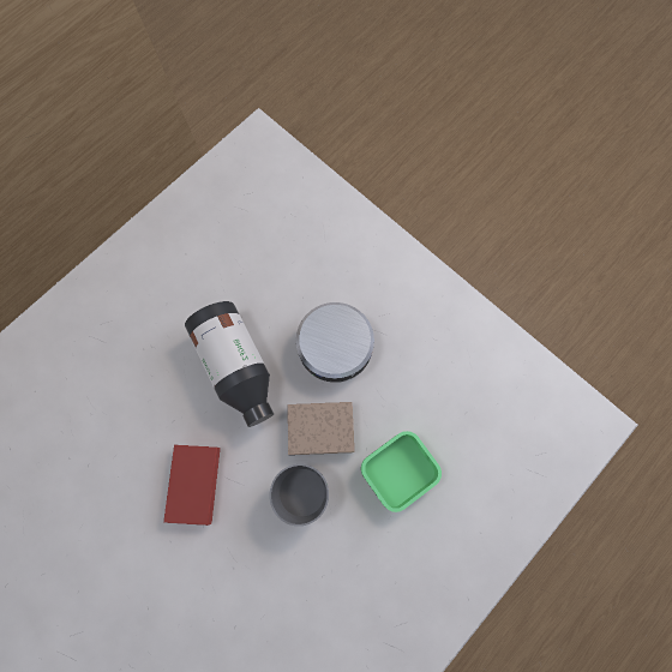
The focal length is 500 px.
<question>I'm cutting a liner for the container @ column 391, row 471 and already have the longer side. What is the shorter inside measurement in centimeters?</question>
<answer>5.6</answer>
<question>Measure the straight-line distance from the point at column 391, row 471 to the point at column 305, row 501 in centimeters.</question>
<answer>9.7</answer>
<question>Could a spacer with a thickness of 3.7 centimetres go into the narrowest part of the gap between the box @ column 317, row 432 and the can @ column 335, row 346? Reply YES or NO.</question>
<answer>NO.</answer>
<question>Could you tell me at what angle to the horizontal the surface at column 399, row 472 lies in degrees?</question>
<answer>0</answer>
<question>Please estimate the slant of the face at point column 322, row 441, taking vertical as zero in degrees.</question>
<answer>90</answer>
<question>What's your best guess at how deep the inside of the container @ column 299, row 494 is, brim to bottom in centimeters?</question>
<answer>4.1</answer>
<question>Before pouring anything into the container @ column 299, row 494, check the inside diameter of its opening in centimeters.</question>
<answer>5.5</answer>
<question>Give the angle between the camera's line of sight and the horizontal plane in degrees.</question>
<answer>75</answer>
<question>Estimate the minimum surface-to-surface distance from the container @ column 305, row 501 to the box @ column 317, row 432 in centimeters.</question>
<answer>1.1</answer>
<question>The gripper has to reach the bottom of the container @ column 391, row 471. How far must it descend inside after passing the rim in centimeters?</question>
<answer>2.2</answer>
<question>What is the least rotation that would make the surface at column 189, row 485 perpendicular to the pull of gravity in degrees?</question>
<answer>0</answer>
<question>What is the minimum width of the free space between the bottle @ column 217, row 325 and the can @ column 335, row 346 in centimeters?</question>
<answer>3.7</answer>
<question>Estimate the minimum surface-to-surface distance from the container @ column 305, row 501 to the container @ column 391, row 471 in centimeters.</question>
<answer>3.7</answer>
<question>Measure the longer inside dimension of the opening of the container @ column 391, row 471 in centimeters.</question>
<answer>6.3</answer>
